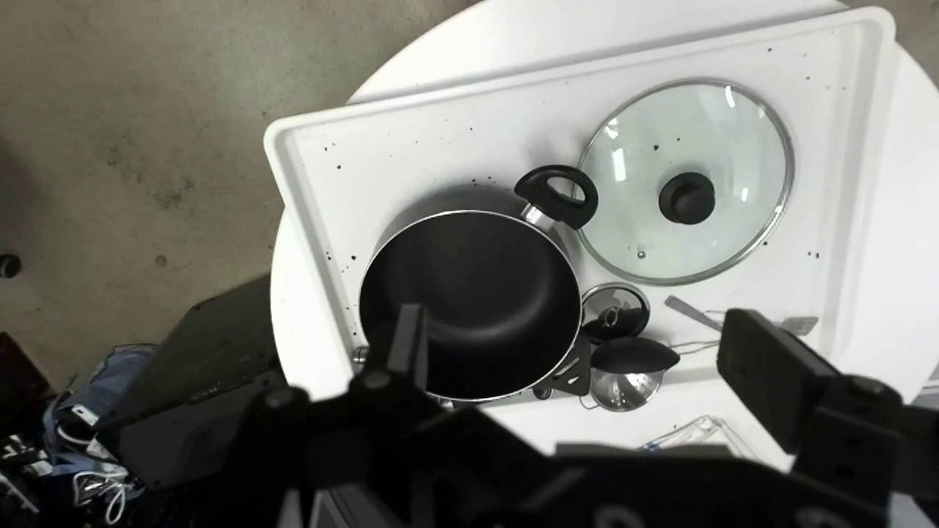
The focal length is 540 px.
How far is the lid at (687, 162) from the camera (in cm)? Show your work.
Actual size ~ 25.2 cm
Edges: (687, 81), (687, 283)
Apparent size = 283 - 81 = 202 px
Distance from the camera = focal length * actual size / apparent size = 540 * 25.2 / 202 = 67.4 cm
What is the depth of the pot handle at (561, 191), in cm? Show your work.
Actual size ~ 7.9 cm
Edges: (530, 171), (594, 213)
Apparent size = sqrt((594 - 530)**2 + (213 - 171)**2) = 77 px
Distance from the camera = focal length * actual size / apparent size = 540 * 7.9 / 77 = 55.4 cm
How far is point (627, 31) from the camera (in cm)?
55.6
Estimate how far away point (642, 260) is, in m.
0.682
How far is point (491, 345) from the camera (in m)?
0.728
